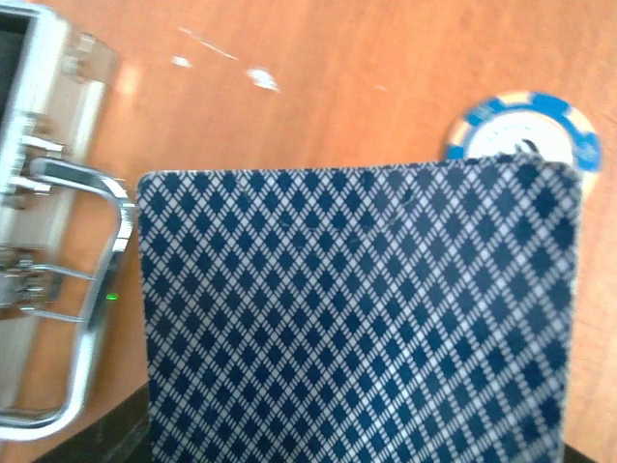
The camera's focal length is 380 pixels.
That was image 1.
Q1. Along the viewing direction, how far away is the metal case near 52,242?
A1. 6.1 in

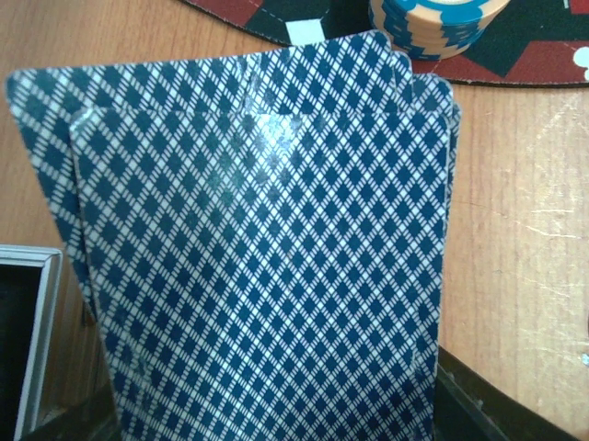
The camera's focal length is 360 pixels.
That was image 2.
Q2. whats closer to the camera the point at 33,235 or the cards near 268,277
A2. The cards near 268,277

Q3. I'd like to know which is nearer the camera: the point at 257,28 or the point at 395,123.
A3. The point at 395,123

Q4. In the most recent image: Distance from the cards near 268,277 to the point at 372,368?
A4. 1.0 in

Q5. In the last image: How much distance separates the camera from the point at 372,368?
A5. 2.6 in

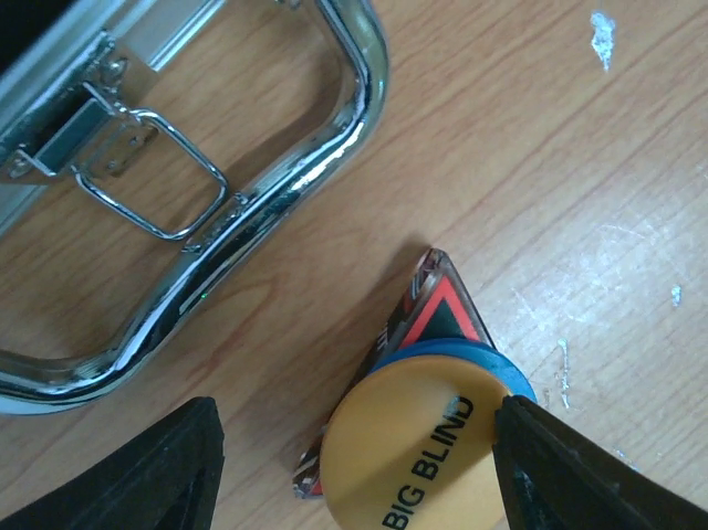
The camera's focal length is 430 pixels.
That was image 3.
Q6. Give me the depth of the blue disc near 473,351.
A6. 3.7 in

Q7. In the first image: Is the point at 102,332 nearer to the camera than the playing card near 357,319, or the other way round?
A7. The playing card near 357,319

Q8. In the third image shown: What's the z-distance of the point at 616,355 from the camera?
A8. 4.7 in

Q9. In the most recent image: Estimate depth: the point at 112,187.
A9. 3.7 in

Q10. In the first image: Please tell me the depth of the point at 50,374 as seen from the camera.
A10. 6.2 in

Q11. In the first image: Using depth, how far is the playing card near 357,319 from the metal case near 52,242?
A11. 5.9 in

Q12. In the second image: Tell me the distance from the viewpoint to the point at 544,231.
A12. 4.3 in

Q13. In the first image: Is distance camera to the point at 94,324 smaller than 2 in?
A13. No

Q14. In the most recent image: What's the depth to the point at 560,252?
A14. 4.4 in

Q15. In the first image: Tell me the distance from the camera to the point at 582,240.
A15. 4.1 in

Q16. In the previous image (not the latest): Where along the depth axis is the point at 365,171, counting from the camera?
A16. 2.4 in

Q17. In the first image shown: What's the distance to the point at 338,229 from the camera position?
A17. 2.1 in

